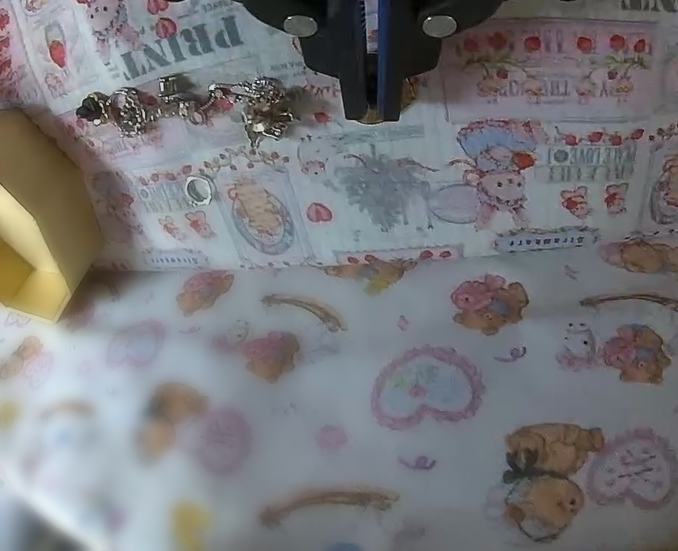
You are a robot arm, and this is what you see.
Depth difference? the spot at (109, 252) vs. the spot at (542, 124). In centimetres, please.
9.6 centimetres.
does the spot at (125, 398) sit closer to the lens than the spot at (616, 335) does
no
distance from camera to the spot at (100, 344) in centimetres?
Its depth is about 18.7 centimetres.
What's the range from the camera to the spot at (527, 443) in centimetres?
Looks like 10.7 centimetres.
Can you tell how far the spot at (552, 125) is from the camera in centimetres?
11.9 centimetres from the camera.
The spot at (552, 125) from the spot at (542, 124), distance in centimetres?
Roughly 0.4 centimetres.
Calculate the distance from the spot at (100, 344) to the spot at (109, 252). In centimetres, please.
Roughly 5.7 centimetres in a straight line.
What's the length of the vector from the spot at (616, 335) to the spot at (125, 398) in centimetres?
Roughly 19.1 centimetres.
